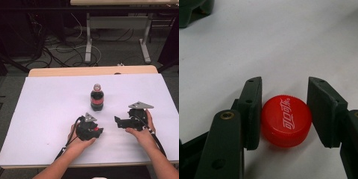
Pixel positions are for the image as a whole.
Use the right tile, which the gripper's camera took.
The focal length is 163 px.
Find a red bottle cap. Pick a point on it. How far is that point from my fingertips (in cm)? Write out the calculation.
Where the fingertips would meet: at (288, 92), depth ~ 11.2 cm
Red bottle cap: at (286, 120), depth ~ 9.3 cm
Ahead = object depth - fingertip depth = 9.3 - 11.2 = -1.9 cm
Right of the fingertips ~ -0.2 cm
Down from the fingertips ~ 1.6 cm
Straight-line distance = sqrt(ahead**2 + right**2 + down**2) = sqrt((-1.9)**2 + (-0.2)**2 + 1.6**2) = 2.5 cm
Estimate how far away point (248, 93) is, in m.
0.090
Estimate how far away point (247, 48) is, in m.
0.171
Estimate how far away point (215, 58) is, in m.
0.161
